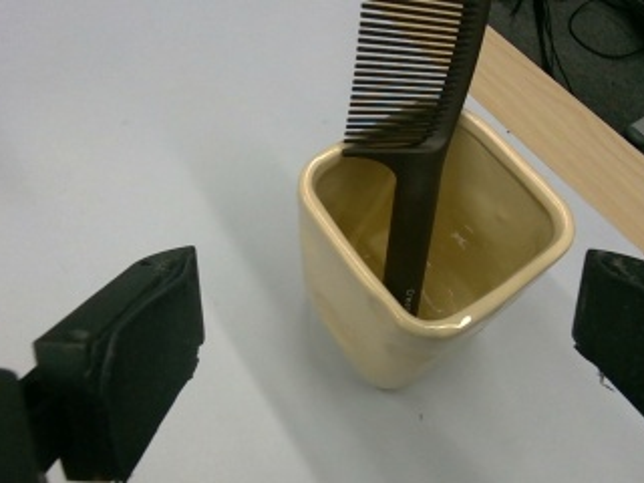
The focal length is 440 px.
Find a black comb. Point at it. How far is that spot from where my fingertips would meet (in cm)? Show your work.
Where the fingertips would meet: at (386, 266), depth ≈ 11.2 cm
Black comb: at (419, 35), depth ≈ 15.6 cm
Forward = object depth − fingertip depth = 15.6 − 11.2 = 4.4 cm
Right of the fingertips ≈ 1.6 cm
Down from the fingertips ≈ -8.0 cm
Distance = √(forward² + right² + down²) = √(4.4² + 1.6² + (-8.0)²) = 9.3 cm
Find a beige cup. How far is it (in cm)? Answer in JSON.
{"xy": [504, 226], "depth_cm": 19.1}
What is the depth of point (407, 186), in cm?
17.6
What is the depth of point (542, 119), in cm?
35.7
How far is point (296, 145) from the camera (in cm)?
30.1
